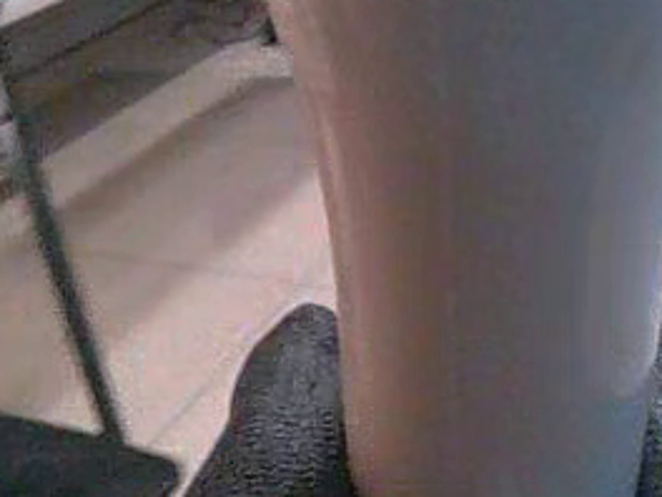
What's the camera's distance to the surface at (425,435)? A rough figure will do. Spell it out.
six centimetres
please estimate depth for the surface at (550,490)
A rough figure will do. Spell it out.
six centimetres
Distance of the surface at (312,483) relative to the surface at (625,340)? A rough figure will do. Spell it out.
two centimetres
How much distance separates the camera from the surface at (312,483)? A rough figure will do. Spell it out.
seven centimetres
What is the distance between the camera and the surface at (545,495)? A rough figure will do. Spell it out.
six centimetres
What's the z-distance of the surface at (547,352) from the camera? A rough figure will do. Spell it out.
six centimetres
